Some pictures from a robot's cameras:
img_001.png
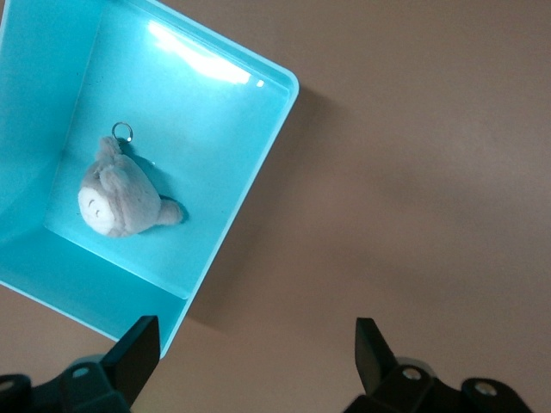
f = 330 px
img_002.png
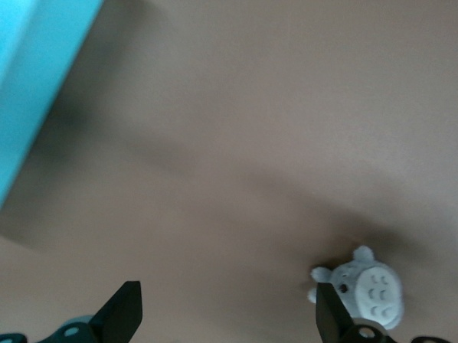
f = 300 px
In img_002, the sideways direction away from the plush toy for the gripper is left.
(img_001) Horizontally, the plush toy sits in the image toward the left.
